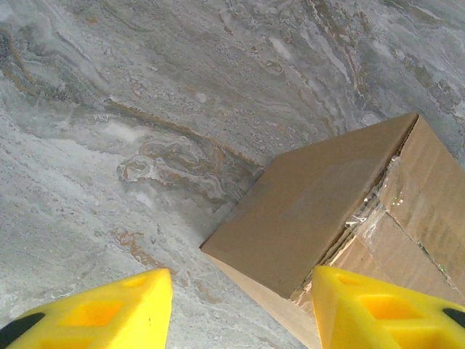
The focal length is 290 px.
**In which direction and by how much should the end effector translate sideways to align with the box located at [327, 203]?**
right 49 millimeters

